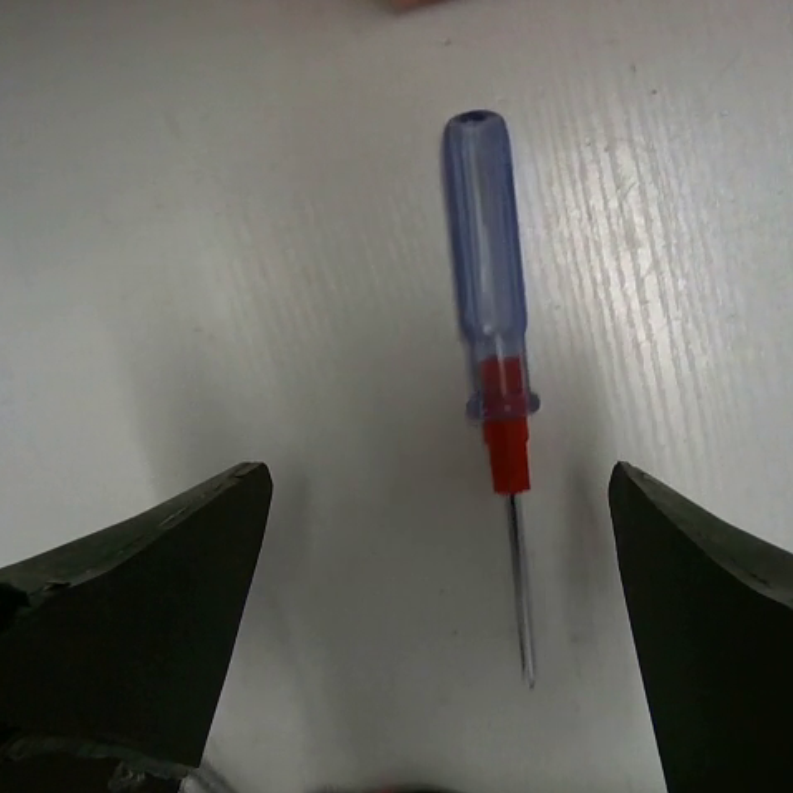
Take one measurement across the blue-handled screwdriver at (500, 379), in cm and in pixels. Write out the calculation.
True size ≈ 17.1 cm
Endpoints: (471, 111), (534, 685)
Size in pixels = sqrt((534 - 471)^2 + (685 - 111)^2) = 577 px
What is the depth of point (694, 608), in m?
0.10
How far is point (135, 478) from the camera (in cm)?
20.5
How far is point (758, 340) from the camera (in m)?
0.18
